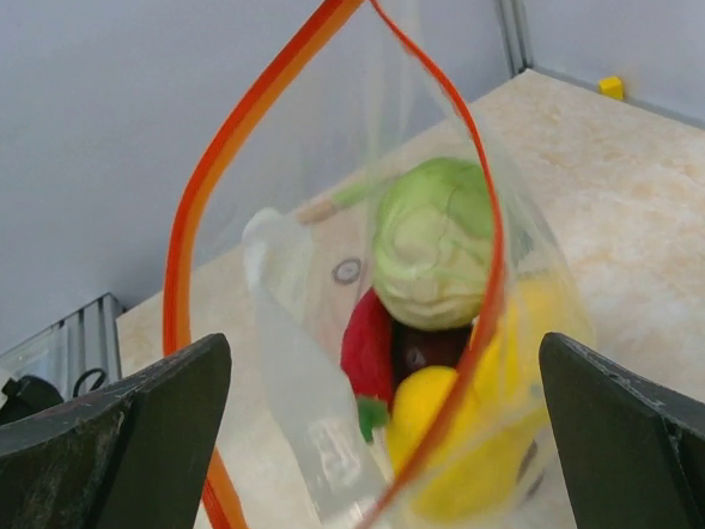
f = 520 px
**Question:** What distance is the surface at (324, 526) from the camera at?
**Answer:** approximately 400 mm

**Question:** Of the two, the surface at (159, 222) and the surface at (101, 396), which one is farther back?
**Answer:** the surface at (159, 222)

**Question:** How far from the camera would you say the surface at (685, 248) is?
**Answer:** approximately 448 mm

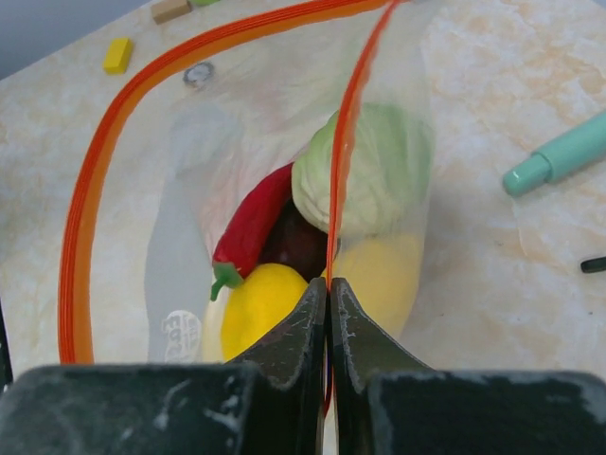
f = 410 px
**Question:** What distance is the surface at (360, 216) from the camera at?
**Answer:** approximately 240 mm

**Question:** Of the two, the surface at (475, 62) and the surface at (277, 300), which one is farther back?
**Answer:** the surface at (475, 62)

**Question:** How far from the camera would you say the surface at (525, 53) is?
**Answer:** approximately 411 mm

